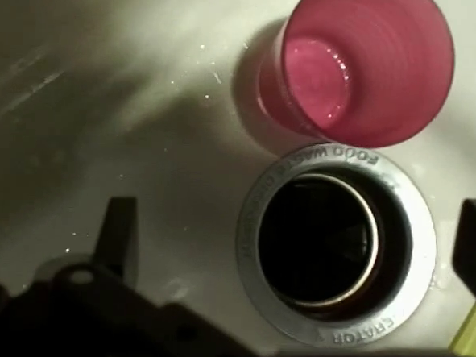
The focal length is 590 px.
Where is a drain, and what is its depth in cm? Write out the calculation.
Position in the image: (336, 230)
Opposite edges: (237, 245), (434, 245)
Apparent size = 434 − 237 = 197 px
Real size ≈ 11.0 cm
Depth = focal length × real size ÷ apparent size = 590 × 11.0 ÷ 197 = 32.9 cm
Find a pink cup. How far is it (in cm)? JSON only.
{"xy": [354, 80], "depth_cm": 32.8}
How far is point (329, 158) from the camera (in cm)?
33.0
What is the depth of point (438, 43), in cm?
25.8
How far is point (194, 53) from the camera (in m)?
0.32
